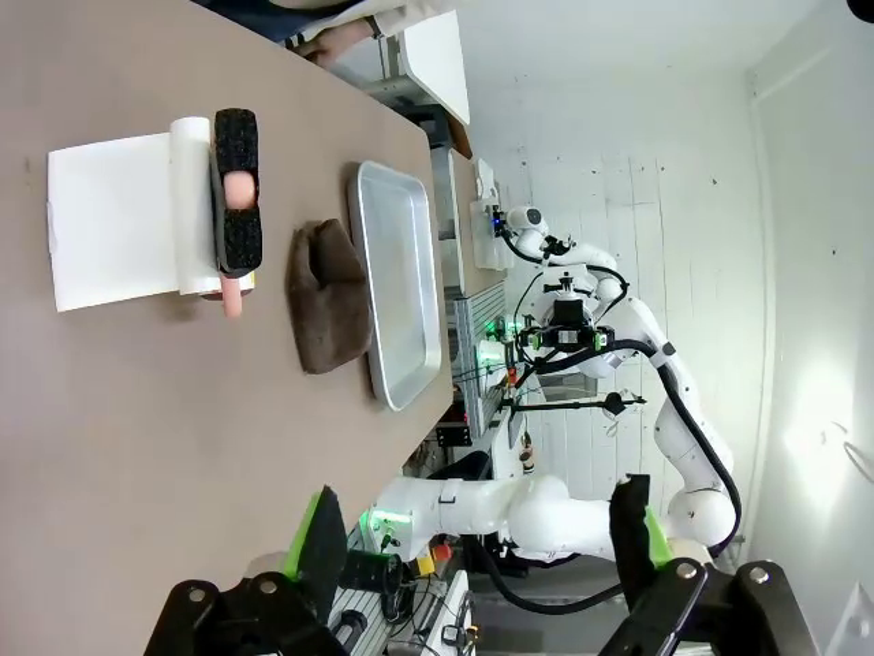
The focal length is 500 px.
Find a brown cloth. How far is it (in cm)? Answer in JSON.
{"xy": [329, 299], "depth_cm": 53.8}
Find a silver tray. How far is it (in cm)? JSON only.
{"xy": [389, 217], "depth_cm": 78.5}
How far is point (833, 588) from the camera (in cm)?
198.3
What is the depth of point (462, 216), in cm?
200.9
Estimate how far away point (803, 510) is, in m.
2.607
